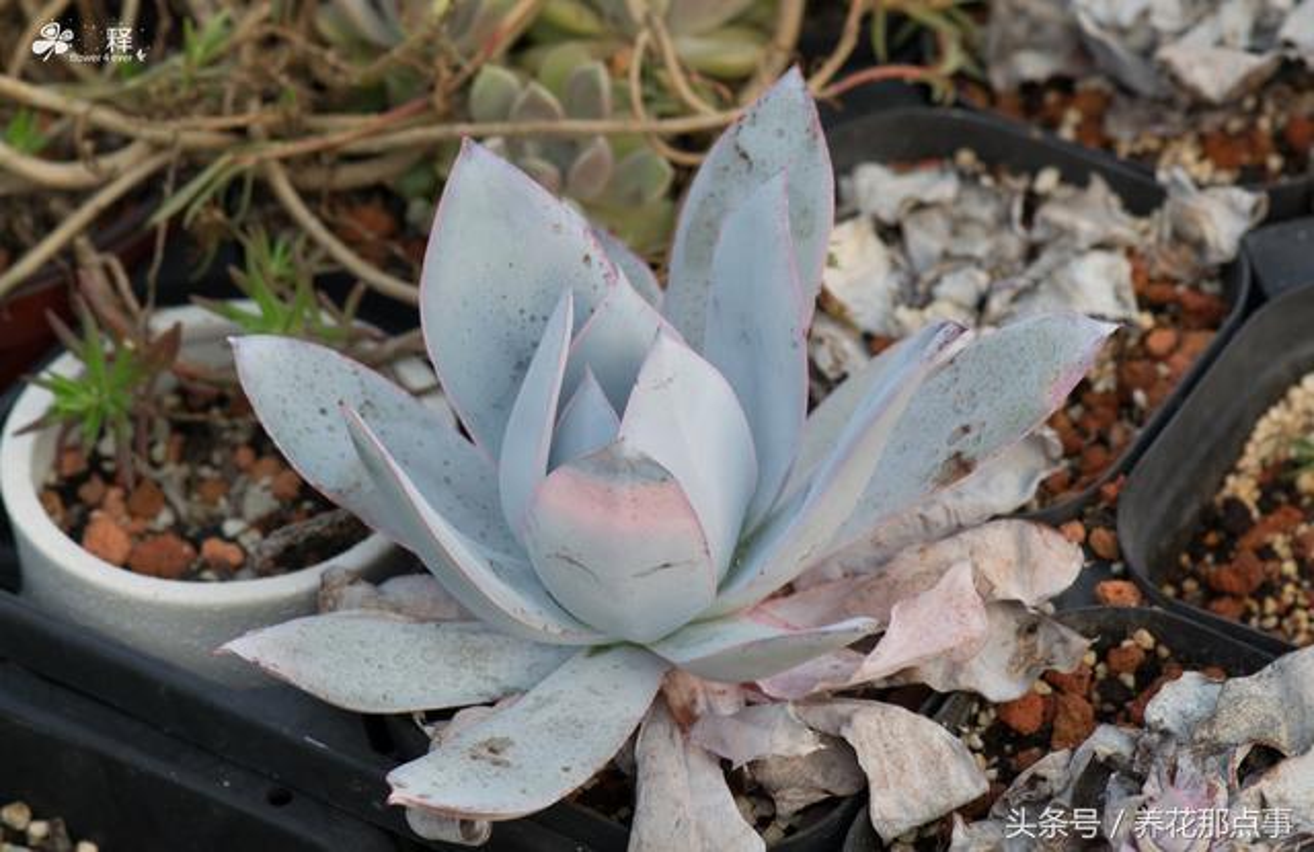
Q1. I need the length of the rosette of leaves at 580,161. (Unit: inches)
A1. 2.1 inches.

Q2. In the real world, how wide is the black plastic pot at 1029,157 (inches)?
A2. 3.5 inches.

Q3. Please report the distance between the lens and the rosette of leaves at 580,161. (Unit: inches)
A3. 25.6 inches.

